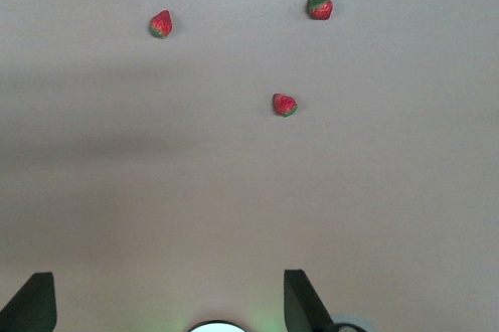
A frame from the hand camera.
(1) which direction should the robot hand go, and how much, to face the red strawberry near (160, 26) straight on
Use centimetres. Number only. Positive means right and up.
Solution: (-3.5, 16.5)
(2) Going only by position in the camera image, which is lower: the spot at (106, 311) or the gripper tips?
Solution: the spot at (106, 311)
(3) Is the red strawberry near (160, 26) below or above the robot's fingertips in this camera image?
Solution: above
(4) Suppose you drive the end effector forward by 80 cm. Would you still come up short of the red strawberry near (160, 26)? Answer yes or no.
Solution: no
